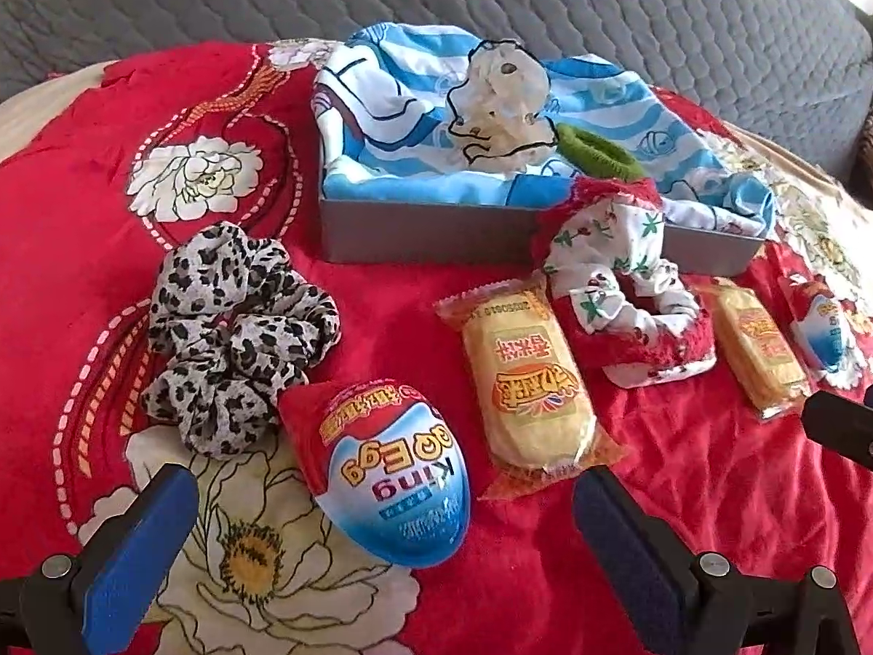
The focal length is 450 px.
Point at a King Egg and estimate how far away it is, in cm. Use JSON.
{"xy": [397, 480], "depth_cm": 12.4}
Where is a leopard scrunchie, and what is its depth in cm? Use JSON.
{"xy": [237, 335], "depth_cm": 16.2}
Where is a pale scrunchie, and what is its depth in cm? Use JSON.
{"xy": [503, 102], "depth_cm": 22.6}
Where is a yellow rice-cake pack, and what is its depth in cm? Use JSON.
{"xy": [532, 393], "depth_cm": 16.0}
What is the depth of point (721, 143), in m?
0.401
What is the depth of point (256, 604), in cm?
13.2
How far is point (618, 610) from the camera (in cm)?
12.4
